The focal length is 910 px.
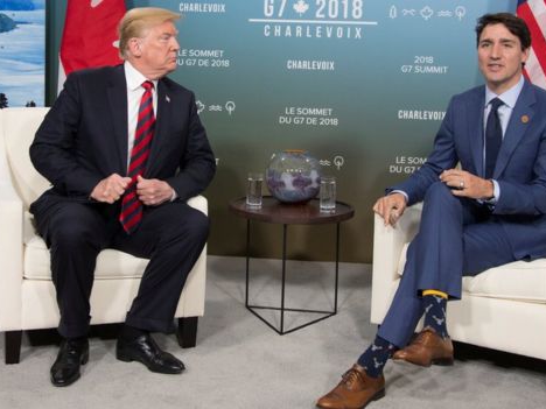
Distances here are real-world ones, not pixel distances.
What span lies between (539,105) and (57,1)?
2883 millimetres

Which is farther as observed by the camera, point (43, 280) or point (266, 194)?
point (266, 194)

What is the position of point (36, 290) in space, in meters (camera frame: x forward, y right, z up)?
(3.32, -0.86, -0.31)

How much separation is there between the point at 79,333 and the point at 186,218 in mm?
573

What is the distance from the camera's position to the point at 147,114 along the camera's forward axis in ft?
11.6

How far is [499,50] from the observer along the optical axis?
340 centimetres

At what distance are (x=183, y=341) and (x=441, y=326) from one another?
1.12 meters

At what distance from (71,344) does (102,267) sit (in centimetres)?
30

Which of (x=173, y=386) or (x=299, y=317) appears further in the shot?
(x=299, y=317)

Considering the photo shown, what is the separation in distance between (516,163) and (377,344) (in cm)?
93

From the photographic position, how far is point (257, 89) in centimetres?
504

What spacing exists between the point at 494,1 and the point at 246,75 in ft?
4.55

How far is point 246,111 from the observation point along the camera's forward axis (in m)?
5.06

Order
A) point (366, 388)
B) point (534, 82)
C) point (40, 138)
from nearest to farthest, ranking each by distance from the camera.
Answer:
1. point (366, 388)
2. point (40, 138)
3. point (534, 82)

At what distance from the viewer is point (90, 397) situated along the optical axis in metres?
3.04

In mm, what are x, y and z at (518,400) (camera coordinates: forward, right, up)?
(3110, 850, -678)

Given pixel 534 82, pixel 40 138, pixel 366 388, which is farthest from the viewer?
pixel 534 82

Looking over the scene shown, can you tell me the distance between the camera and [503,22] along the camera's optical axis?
3.40 meters

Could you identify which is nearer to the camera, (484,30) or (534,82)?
(484,30)

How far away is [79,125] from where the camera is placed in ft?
11.6

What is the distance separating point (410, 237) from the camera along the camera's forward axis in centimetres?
361

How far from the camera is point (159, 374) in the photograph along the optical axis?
3274mm

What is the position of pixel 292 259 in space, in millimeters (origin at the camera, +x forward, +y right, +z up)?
(5198, 111, -315)
